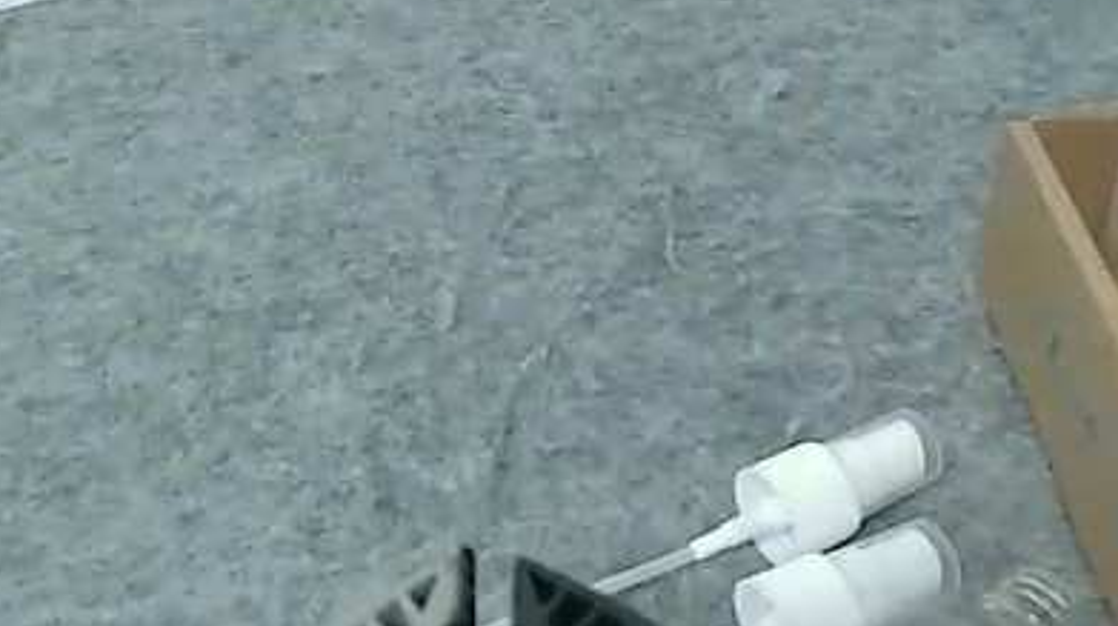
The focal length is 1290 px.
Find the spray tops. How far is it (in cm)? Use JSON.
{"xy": [833, 490], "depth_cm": 27.5}
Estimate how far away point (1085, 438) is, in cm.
27.6
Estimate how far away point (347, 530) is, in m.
0.300
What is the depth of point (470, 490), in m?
0.307
